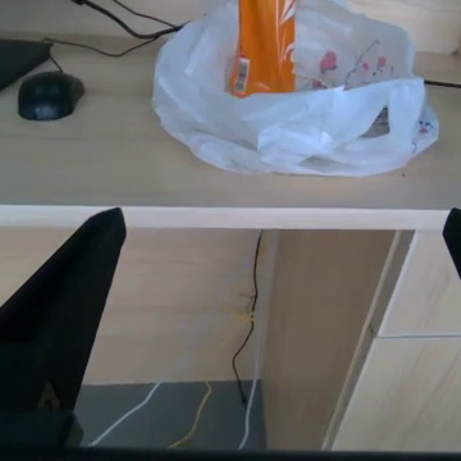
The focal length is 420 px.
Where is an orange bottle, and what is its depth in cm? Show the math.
Position in the image: (264, 59)
Opposite edges: (238, 48), (293, 48)
Apparent size = 293 - 238 = 55 px
Physical size ≈ 5.5 cm
Distance from the camera = focal length · physical size / apparent size = 420 · 5.5 / 55 = 42.0 cm
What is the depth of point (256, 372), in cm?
117.2
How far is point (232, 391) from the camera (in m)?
1.21
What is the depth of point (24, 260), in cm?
92.7
